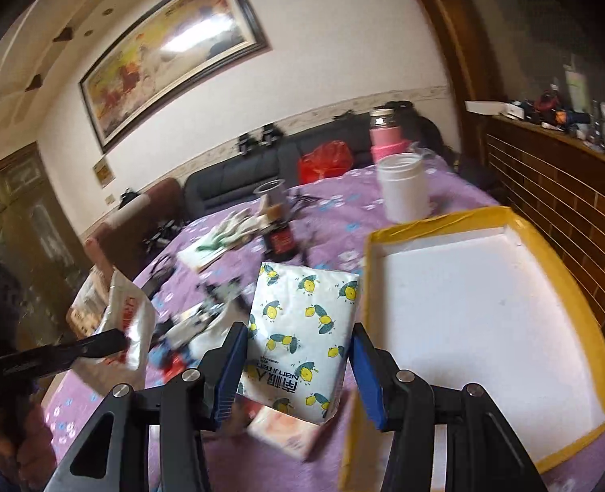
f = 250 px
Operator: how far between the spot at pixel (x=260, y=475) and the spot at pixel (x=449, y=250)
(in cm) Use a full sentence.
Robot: The actual distance between the spot at pixel (x=260, y=475) and the spot at pixel (x=449, y=250) is close to 34.5 cm.
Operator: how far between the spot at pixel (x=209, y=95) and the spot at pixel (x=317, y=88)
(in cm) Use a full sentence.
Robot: The actual distance between the spot at pixel (x=209, y=95) and the spot at pixel (x=317, y=88) is close to 80.4 cm.
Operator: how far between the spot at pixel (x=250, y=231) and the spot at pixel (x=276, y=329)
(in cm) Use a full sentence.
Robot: The actual distance between the spot at pixel (x=250, y=231) and the spot at pixel (x=276, y=329) is close to 46.4 cm.
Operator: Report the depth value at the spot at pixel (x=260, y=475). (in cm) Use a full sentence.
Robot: The spot at pixel (x=260, y=475) lies at roughly 14.2 cm from the camera.
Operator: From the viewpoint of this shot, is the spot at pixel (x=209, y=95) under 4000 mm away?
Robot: yes
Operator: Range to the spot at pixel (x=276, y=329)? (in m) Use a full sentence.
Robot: The spot at pixel (x=276, y=329) is at a depth of 0.110 m.
